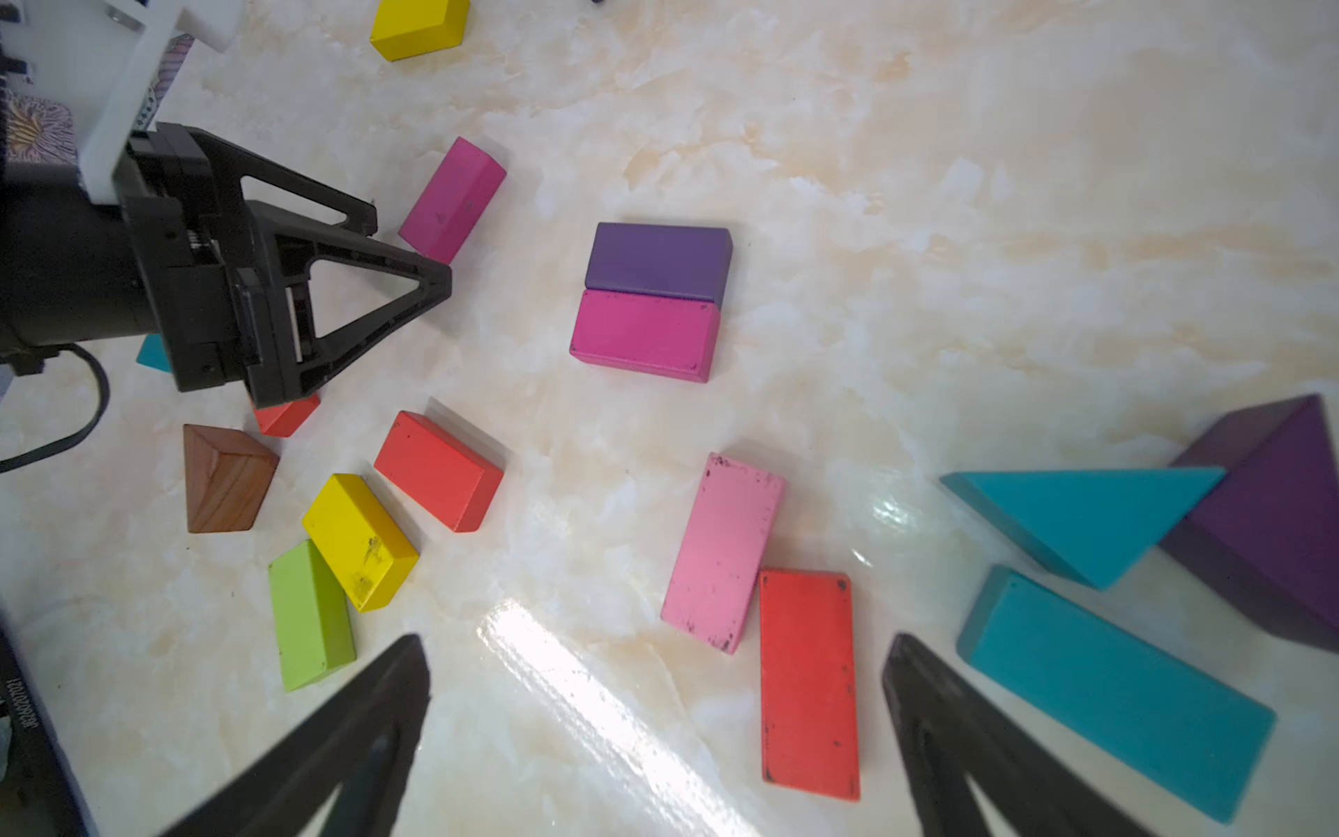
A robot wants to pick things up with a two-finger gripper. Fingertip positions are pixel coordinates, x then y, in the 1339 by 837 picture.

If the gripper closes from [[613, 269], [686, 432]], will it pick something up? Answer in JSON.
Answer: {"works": false, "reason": "finger_hits_object"}

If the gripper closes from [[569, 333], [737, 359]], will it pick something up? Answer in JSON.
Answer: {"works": true}

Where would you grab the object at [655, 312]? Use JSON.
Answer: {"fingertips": [[575, 296], [748, 315]]}

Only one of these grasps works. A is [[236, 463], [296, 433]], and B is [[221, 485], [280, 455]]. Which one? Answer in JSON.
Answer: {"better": "B", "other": "finger_hits_object"}

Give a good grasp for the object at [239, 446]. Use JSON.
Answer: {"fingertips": [[222, 561], [261, 404]]}

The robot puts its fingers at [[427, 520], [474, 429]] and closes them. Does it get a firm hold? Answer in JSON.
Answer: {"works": true}

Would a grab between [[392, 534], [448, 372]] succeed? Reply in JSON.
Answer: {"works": false, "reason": "blocked"}

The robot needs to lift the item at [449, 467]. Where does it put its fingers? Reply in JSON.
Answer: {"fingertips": [[418, 521], [469, 418]]}

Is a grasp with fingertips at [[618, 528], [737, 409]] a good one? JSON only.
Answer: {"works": false, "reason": "slips"}

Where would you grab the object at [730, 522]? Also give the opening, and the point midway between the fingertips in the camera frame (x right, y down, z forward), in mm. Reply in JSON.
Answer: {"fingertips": [[646, 594], [884, 613]], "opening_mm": 86, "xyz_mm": [37, 69, 172]}

